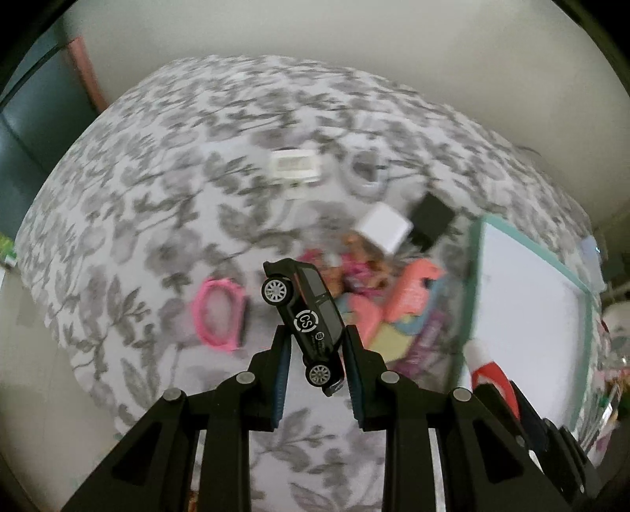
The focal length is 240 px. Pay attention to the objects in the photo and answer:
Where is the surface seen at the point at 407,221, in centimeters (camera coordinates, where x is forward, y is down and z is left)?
(21.5, -4.6, -8.9)

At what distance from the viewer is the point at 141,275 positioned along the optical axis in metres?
0.213

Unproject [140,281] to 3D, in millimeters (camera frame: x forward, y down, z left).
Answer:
(210, 12, 185)

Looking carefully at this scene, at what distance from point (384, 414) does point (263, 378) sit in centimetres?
4.5

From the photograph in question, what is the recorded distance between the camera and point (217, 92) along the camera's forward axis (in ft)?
1.085

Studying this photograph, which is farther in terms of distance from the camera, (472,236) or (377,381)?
(472,236)

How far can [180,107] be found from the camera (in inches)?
12.55

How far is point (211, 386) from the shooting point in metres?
0.182

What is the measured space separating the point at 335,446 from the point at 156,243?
0.269 meters

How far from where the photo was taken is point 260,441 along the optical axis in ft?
0.548

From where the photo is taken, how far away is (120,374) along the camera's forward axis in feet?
0.574

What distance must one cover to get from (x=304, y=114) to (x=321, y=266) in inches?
9.92

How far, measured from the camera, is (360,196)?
0.251 metres

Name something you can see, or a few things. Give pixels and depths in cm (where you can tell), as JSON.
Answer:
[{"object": "smooth white charger cube", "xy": [384, 228], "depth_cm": 21.0}, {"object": "matte black adapter", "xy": [430, 218], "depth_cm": 21.6}, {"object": "pink plastic ring", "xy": [218, 315]}, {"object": "black toy car", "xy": [304, 318], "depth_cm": 10.7}, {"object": "teal-rimmed shallow box", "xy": [478, 275], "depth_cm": 19.3}]

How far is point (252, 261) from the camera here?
0.223m

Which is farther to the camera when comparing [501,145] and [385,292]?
[501,145]

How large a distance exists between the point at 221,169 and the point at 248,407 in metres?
0.269

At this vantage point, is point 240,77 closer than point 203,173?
No
